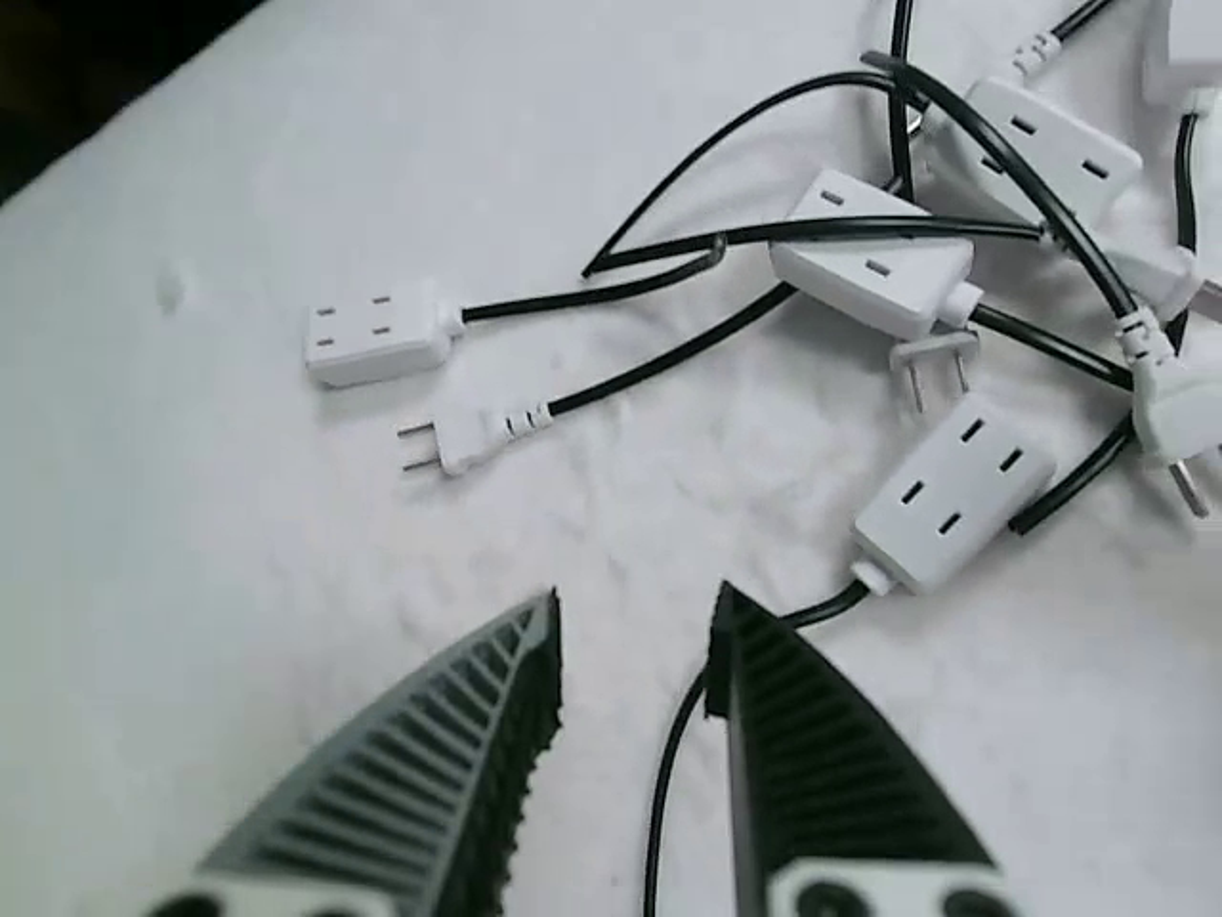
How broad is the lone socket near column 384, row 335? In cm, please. Roughly 2.8 centimetres.
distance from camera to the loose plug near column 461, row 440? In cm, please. The camera is 28.5 centimetres from the loose plug near column 461, row 440.
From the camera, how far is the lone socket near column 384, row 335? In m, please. Its depth is about 0.294 metres.
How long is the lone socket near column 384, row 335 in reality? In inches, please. Approximately 2.2 inches.
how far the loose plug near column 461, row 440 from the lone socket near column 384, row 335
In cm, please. About 4.6 centimetres, straight-line.
